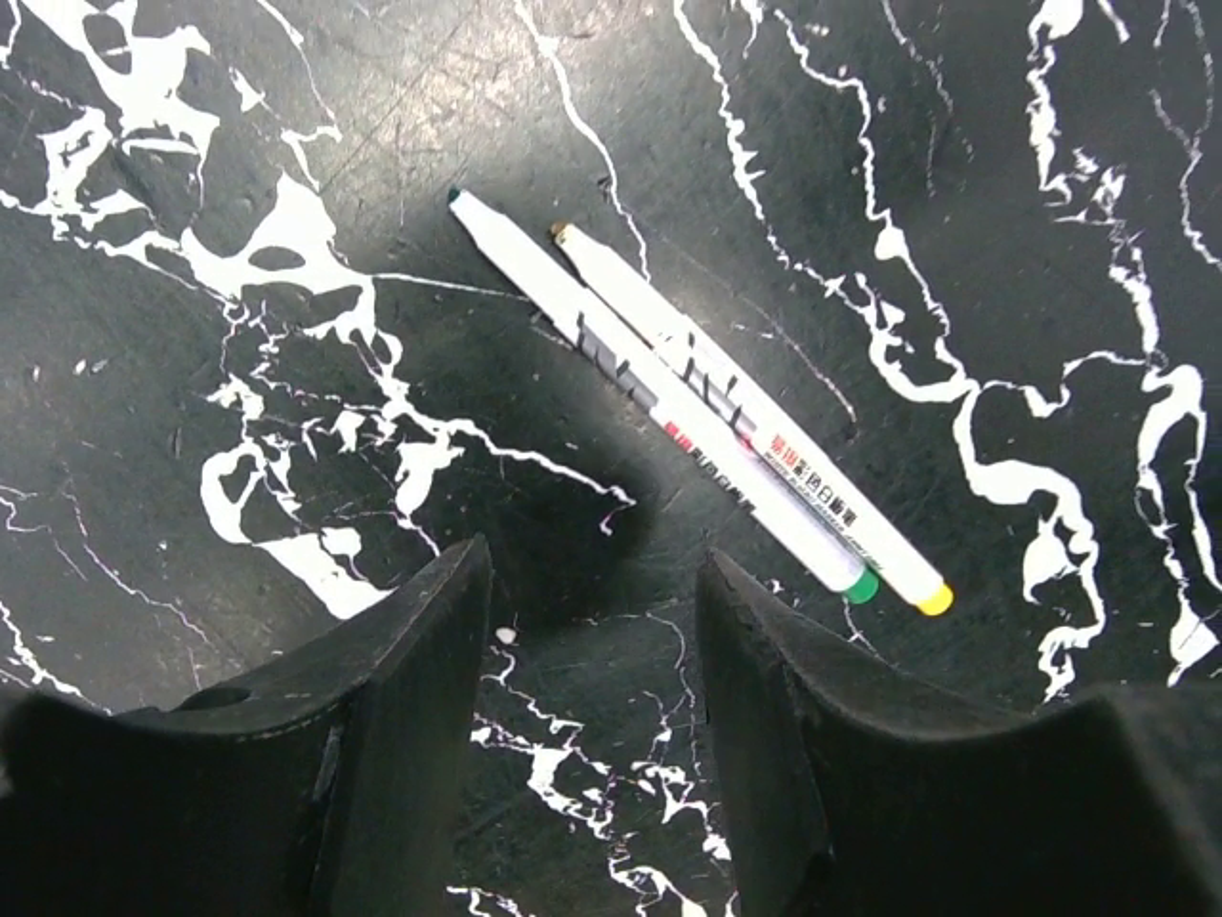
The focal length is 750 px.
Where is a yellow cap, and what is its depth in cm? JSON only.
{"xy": [944, 597], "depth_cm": 18.3}
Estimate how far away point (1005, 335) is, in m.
0.173
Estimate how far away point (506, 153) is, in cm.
14.3
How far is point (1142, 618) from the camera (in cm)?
20.8
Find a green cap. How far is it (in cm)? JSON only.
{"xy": [863, 591], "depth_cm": 17.7}
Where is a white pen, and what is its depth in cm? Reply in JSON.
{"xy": [575, 310], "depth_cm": 14.8}
